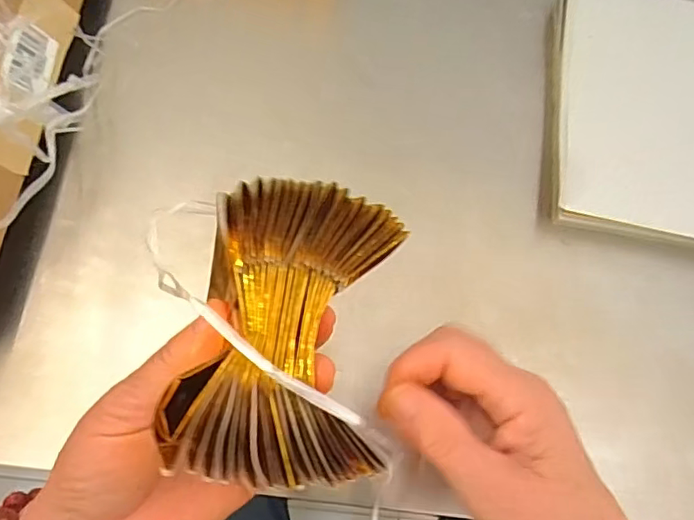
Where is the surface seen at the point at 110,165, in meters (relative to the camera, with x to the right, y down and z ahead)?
(-0.169, -0.068, 0.394)

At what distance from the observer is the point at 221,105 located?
402 millimetres

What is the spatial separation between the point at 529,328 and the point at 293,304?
194 millimetres

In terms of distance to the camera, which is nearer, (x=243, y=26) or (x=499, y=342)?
(x=499, y=342)

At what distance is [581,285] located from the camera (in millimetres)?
365

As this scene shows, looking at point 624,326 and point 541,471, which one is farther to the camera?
point 624,326

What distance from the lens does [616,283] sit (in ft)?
1.21

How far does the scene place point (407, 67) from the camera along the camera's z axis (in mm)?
431

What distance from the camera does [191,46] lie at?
1.356 feet

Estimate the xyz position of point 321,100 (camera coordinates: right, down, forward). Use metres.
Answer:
(-0.019, -0.118, 0.410)

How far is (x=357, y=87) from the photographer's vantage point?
41.8 cm

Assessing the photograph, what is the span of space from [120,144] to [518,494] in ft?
1.12

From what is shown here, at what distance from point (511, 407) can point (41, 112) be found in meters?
0.32

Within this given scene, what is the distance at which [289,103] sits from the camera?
407mm

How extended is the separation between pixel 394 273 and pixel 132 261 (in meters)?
0.17

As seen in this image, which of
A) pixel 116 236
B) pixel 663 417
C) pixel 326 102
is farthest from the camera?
pixel 326 102

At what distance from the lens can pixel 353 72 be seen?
0.42 m

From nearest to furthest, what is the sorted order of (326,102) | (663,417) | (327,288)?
1. (327,288)
2. (663,417)
3. (326,102)

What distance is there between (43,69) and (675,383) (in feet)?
1.50

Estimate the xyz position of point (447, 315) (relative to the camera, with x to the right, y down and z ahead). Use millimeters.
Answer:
(64, 35, 351)

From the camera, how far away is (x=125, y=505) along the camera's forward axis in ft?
0.76

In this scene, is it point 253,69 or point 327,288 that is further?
point 253,69

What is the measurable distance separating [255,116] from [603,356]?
28.7 cm
